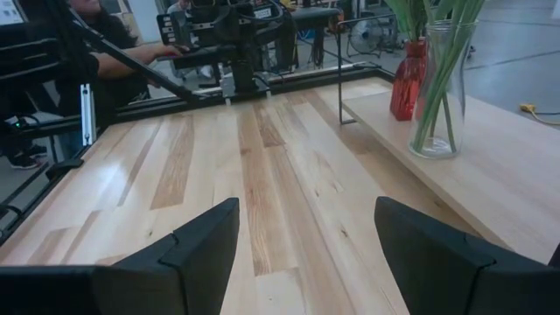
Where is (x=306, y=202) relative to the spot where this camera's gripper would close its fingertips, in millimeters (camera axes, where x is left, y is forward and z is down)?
(-22, 255, 37)

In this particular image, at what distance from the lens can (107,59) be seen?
69.7 cm

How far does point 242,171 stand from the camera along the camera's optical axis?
448 mm

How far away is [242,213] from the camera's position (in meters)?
0.36

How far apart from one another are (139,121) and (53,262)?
1.478 feet

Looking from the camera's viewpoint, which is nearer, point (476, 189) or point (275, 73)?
point (476, 189)

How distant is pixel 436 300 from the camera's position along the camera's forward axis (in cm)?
7.2

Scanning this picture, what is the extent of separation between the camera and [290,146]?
1.644 ft

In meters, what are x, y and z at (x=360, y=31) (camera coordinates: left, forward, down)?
(-1.246, 4.456, -2.011)

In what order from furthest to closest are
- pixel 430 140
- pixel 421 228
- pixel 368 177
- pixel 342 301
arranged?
pixel 368 177
pixel 430 140
pixel 342 301
pixel 421 228

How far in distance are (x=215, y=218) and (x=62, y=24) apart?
739mm

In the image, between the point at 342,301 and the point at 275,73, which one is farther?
the point at 275,73

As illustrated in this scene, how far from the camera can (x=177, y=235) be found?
73 mm

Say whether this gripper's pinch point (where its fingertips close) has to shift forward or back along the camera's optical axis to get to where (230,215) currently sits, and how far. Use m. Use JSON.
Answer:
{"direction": "back", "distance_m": 0.018}

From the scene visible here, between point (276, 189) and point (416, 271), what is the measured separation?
0.32m

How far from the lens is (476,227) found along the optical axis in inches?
9.95

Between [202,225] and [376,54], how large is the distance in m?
4.83

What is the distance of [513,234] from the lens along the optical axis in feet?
0.75

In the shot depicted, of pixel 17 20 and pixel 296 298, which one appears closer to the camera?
pixel 296 298

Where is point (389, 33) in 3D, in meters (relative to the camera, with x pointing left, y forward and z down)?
(-1.710, 4.440, -1.965)

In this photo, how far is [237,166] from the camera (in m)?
0.46

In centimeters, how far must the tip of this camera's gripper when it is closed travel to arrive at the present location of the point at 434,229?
4.5

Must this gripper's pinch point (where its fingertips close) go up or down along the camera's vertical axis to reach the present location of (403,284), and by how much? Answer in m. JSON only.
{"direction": "down", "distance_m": 0.020}

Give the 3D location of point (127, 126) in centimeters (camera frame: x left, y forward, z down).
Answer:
(37.5, 69.1, -7.9)

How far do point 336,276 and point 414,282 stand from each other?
0.20 meters

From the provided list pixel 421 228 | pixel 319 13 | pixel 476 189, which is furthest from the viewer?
pixel 319 13

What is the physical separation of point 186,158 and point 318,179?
24.7cm
